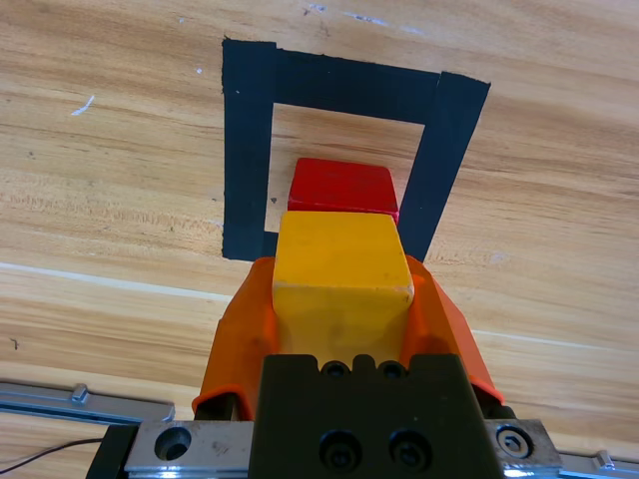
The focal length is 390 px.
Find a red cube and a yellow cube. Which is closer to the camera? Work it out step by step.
Red cube: pixel (326, 185), depth ~ 14.8 cm
Yellow cube: pixel (342, 283), depth ~ 11.3 cm
Compare the depths: 11.3 < 14.8
Closer: yellow cube
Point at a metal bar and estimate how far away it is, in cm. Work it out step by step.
Location: (78, 404)
Edges: (84, 421), (88, 390)
Apparent size = sqrt((88 - 84)**2 + (421 - 390)**2) = 31 px
True size ~ 2.1 cm
Distance = focal length * true size / apparent size = 390 * 2.1 / 31 = 26.4 cm
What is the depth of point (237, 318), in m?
0.110
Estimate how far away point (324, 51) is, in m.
0.145
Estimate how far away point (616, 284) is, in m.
0.201
